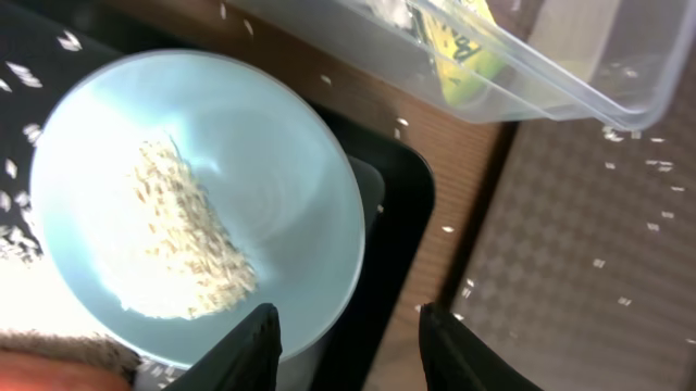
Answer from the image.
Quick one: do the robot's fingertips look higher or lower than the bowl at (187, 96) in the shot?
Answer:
lower
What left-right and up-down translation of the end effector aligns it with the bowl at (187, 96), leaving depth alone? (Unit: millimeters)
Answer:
left by 67 mm / up by 45 mm
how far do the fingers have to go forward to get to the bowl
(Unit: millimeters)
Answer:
78 mm
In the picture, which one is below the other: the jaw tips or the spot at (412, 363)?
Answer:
the spot at (412, 363)
